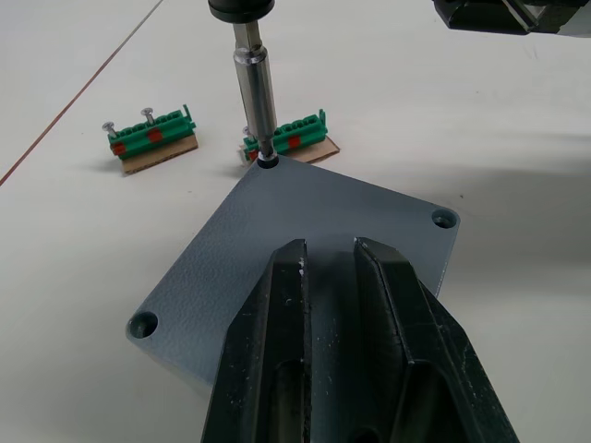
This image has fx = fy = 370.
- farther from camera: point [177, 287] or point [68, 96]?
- Point [68, 96]
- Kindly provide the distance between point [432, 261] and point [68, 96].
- 11.1 inches
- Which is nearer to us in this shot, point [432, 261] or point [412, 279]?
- Point [412, 279]
